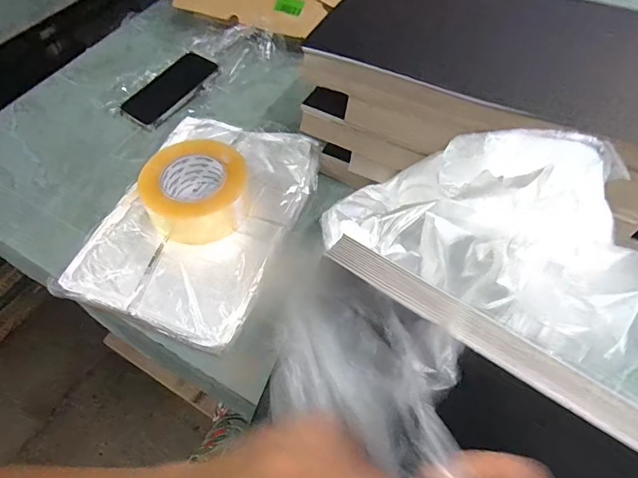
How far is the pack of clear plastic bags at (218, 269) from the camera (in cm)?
53.2
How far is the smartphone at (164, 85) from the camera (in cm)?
67.2
